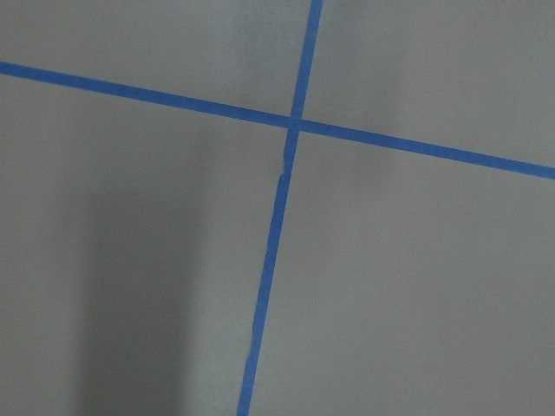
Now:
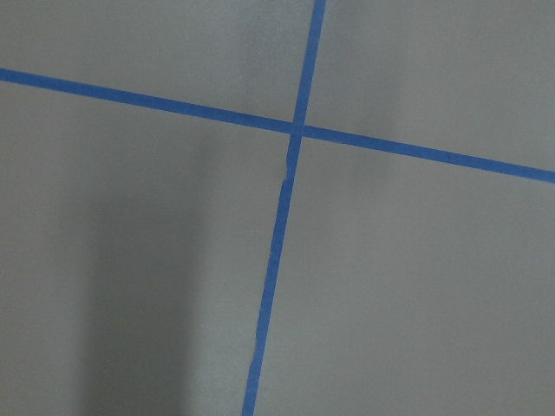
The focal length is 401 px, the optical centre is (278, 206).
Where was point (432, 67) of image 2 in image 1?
[430, 61]
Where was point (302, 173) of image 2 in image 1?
[299, 168]
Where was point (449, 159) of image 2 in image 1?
[447, 155]
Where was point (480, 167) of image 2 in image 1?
[479, 163]
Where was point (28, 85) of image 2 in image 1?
[24, 78]
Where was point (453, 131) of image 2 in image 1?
[451, 126]
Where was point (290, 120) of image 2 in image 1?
[288, 114]
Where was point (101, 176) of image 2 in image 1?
[97, 170]
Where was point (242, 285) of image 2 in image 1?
[238, 280]
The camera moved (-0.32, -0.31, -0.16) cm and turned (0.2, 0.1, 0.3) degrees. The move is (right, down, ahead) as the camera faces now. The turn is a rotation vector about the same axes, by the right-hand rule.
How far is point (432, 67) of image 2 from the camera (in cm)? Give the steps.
Same point in image 1: (430, 61)
Lens distortion: small
Without the rotation = (430, 61) rotated by (-0.2, -0.1, -0.3) degrees = (428, 62)
Parallax in y = 62 - 67 = -5 px, too small to triangulate
Depth ~ 35.6 cm
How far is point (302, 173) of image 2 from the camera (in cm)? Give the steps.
Same point in image 1: (299, 168)
Lens distortion: small
Without the rotation = (299, 168) rotated by (-0.2, -0.1, -0.3) degrees = (298, 169)
Parallax in x = 298 - 302 = -4 px, too small to triangulate
Depth ~ 34.8 cm
